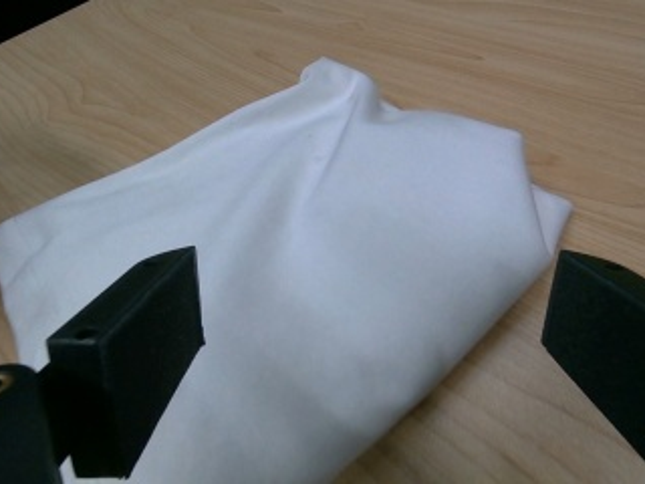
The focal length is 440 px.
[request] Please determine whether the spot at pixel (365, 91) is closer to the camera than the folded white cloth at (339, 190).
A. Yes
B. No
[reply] B
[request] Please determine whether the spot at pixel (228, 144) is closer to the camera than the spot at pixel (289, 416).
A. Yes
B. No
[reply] B
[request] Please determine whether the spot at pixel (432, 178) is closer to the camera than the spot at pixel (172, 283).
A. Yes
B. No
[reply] B
